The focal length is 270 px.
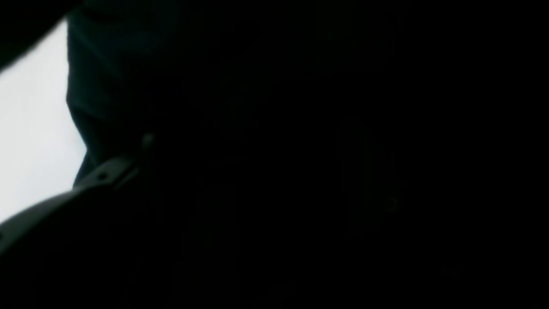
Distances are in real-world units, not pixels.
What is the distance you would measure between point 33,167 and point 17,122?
30 millimetres

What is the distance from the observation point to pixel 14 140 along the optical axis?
13.8 centimetres

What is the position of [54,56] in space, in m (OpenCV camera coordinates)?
(-0.122, -0.054, 0.150)

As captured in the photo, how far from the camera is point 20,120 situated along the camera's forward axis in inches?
5.54

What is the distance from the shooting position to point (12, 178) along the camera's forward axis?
132 mm

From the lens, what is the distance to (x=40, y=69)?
14.9cm

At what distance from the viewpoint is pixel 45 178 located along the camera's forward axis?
0.13 m

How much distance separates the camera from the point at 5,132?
14.0 cm

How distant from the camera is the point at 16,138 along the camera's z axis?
138mm

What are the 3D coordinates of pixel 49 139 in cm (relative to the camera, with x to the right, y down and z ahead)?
(-11.3, -0.8, 13.6)

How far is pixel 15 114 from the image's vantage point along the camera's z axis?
142 millimetres

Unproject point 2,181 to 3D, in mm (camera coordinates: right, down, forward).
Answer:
(-133, 13, 132)

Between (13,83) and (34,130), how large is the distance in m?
0.04

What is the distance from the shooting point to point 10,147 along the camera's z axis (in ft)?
0.45
